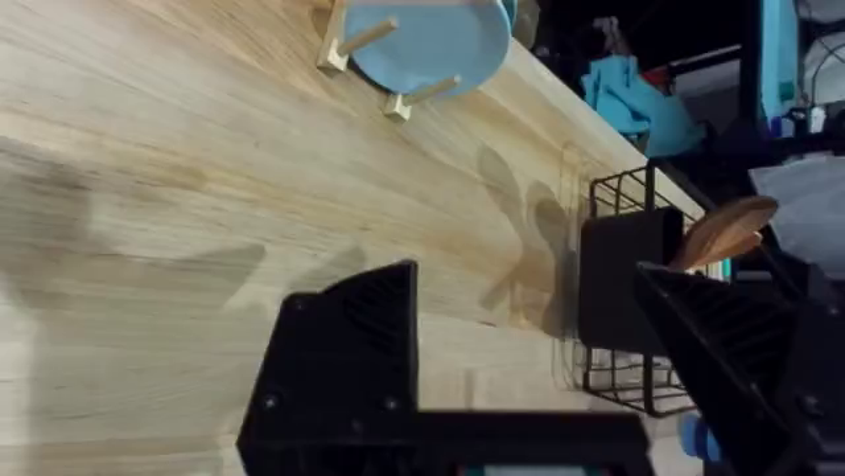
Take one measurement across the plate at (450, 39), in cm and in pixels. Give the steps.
Real span ≈ 10.3 cm
Opposite edges: (362, 47), (507, 47)
Span in pixels = 507 - 362 = 145 px
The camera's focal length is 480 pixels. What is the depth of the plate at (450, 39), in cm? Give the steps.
Depth = focal length · real span / span in pixels = 480 · 10.3 / 145 = 34.1 cm
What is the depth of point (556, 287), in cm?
57.1
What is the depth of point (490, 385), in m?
0.47
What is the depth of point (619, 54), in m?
2.38
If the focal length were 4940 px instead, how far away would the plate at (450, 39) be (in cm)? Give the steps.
Depth = focal length · real span / span in pixels = 4940 · 10.3 / 145 = 350.9 cm
